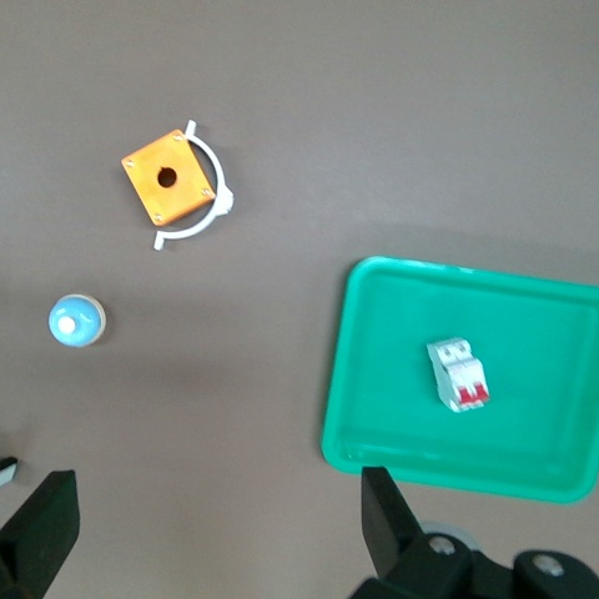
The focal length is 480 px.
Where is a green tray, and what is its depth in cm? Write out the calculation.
Pixel: (549, 340)
Opposite edges: (463, 488), (494, 273)
Apparent span = √((494 - 463)² + (488 - 273)²) = 217 px
Physical span ≈ 26.1 cm
Depth = focal length × physical span / apparent span = 480 × 26.1 / 217 = 57.7 cm
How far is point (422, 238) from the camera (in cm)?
57.0
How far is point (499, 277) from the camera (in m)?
0.550
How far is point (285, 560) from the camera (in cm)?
63.0
